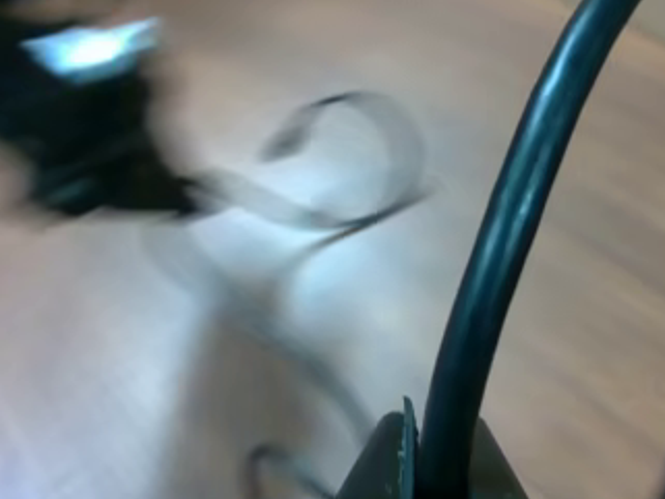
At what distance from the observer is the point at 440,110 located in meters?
0.598

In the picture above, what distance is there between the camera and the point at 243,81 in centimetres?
66.8

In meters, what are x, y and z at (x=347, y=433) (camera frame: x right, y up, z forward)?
(0.012, -0.123, 0.462)

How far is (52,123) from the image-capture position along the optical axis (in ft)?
1.159

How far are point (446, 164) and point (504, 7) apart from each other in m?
0.213

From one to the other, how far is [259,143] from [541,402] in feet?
1.099

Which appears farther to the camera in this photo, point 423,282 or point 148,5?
point 148,5

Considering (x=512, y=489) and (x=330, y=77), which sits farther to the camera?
(x=330, y=77)

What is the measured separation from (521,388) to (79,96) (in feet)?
1.054

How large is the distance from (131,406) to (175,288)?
0.094 meters

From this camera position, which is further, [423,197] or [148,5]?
[148,5]

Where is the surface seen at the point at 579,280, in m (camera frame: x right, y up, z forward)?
(0.183, -0.024, 0.481)

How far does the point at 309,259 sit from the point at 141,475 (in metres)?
0.188

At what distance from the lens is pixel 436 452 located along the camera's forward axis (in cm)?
7.9

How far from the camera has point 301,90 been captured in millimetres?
647

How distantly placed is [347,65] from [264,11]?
0.134 metres

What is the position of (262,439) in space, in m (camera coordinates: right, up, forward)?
(-0.045, -0.127, 0.474)

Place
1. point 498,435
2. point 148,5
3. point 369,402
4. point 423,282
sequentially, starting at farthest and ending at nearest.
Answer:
1. point 148,5
2. point 423,282
3. point 369,402
4. point 498,435

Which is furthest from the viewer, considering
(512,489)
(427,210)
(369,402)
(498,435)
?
(427,210)

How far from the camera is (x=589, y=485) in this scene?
0.409 m

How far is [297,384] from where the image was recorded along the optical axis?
0.489 m

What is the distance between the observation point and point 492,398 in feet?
1.481

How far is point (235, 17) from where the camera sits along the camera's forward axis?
2.379 ft
